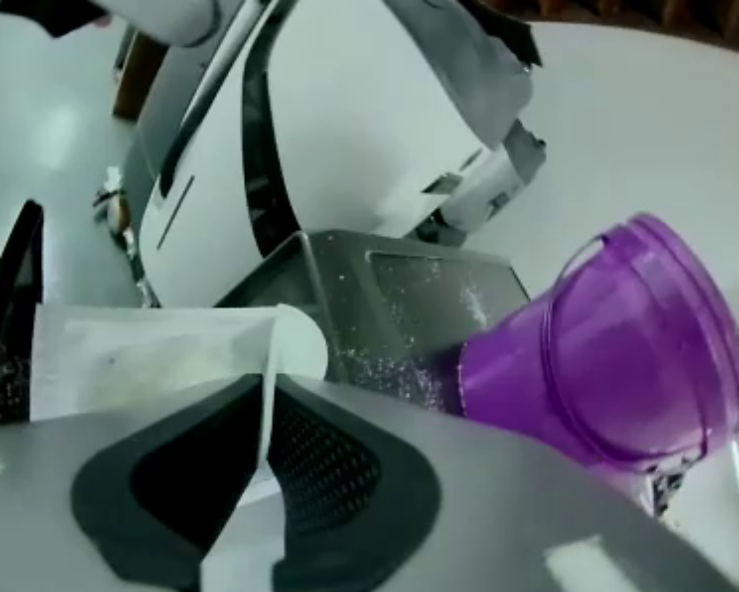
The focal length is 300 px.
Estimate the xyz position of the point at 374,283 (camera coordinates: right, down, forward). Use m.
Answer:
(0.003, -0.008, 0.204)

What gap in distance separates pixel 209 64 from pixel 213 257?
0.363 metres

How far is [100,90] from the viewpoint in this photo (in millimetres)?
902

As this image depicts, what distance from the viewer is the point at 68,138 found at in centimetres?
72.8

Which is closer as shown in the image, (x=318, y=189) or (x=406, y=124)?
(x=406, y=124)

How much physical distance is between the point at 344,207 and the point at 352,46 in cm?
21.9

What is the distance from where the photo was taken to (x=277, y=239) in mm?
451

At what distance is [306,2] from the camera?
10.86 inches

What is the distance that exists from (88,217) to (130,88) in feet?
2.439

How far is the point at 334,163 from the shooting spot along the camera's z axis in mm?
376

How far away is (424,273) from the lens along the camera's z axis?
0.272 meters

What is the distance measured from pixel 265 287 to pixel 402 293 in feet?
0.325

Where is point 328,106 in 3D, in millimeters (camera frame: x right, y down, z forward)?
(-40, -240, 333)

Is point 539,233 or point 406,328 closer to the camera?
point 406,328

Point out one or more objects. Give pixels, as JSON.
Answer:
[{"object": "bucket", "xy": [624, 346]}, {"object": "drawer", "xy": [138, 354]}]

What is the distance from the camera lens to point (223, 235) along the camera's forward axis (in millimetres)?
466

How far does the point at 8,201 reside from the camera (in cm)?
50.4

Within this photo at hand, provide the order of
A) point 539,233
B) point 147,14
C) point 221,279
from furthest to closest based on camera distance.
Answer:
point 539,233 → point 221,279 → point 147,14
